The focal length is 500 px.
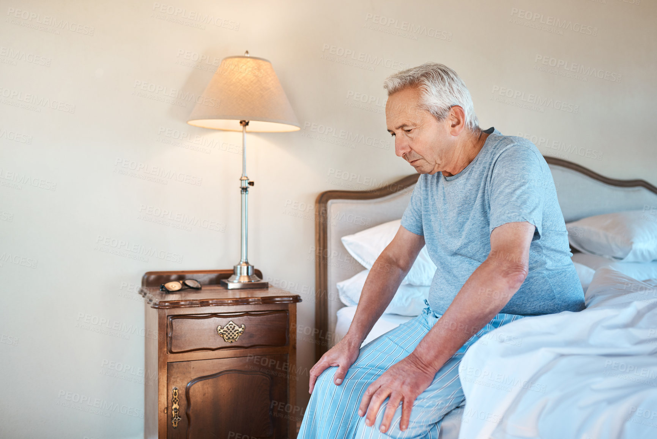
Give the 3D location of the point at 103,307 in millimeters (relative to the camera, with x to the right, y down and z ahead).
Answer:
(-912, 358, 2047)

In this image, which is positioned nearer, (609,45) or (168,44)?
(168,44)

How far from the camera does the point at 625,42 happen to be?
272 cm

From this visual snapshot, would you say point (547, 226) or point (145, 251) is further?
point (145, 251)

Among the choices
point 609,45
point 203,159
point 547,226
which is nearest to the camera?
point 547,226

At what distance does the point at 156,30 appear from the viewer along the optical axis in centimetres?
208

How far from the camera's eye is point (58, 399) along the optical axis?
2.00 meters

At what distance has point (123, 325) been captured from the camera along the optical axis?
2.07 meters

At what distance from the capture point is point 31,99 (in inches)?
76.7

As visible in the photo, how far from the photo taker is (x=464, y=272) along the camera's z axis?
122cm

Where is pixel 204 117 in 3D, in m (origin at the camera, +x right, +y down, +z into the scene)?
(-0.46, -0.37, 1.85)

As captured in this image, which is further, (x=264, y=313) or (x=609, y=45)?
(x=609, y=45)

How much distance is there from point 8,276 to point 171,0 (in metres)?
1.28

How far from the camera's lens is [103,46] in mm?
2020

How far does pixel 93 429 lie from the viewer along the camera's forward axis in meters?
2.05

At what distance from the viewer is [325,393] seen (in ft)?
3.68

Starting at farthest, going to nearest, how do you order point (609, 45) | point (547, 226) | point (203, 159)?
point (609, 45)
point (203, 159)
point (547, 226)

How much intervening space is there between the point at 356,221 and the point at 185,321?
88 centimetres

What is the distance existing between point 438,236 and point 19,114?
166 centimetres

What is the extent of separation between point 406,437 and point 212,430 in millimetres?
984

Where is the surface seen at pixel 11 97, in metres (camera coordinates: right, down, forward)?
(-1.21, -0.47, 1.93)

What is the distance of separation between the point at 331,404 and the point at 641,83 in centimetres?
264

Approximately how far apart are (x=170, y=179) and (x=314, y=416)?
131 centimetres
